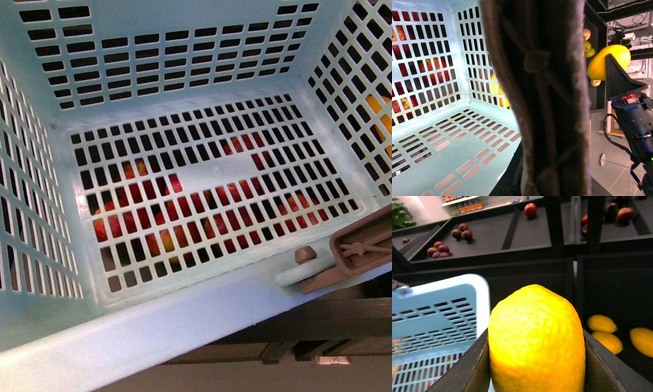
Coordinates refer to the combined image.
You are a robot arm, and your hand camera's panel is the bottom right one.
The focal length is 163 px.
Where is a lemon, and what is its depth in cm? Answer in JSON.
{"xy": [537, 339], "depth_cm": 6.8}
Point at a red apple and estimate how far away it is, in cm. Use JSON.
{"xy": [531, 209], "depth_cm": 114.9}
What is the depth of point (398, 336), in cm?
31.1
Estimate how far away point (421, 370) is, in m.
0.378
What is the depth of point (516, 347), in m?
0.068
